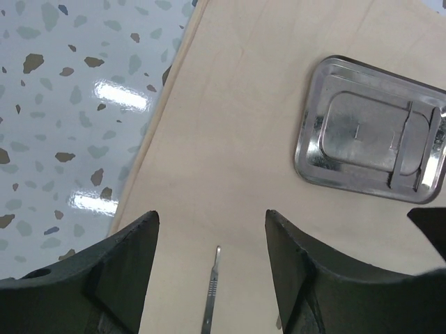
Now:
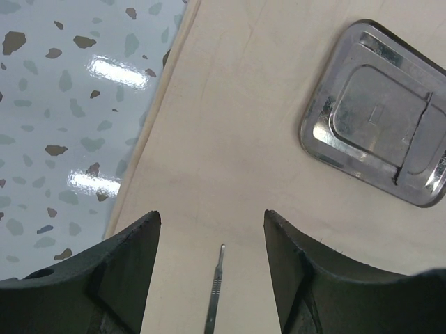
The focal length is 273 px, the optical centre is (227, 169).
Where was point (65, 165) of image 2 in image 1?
[73, 171]
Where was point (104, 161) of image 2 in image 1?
[108, 167]
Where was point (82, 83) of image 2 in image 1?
[90, 97]
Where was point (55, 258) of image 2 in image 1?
[59, 258]
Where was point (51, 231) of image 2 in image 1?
[57, 232]
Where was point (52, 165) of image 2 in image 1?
[61, 170]
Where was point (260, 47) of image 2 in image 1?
[249, 65]
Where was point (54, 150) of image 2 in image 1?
[63, 157]
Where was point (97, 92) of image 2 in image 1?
[104, 105]
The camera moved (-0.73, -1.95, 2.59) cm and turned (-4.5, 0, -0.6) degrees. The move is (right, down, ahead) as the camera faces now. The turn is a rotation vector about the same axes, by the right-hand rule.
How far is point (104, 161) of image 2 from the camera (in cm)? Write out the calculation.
Match in image 1: (108, 167)
Lens distortion: small
Without the rotation = (108, 167) rotated by (4.5, 0, 0.6) degrees = (108, 144)
Disparity in y = 144 - 161 = -17 px
Pixels from centre = 144 - 169 = -25 px
Depth = (focal length * move down - pixels from centre * move ahead) / disparity = (273 * (-1.95) - (-25) * 2.59) / (-17) = (-532.35 - (-64.75)) / (-17) = -467.6 / (-17) = 27.5 cm
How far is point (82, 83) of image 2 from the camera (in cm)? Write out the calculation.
Match in image 1: (90, 97)
Lens distortion: small
Without the rotation = (90, 97) rotated by (4.5, 0, 0.6) degrees = (88, 72)
Disparity in y = 72 - 83 = -11 px
Pixels from centre = 72 - 169 = -97 px
Depth = (focal length * move down - pixels from centre * move ahead) / disparity = (273 * (-1.95) - (-97) * 2.59) / (-11) = (-532.35 - (-251.23)) / (-11) = -281.12 / (-11) = 25.6 cm
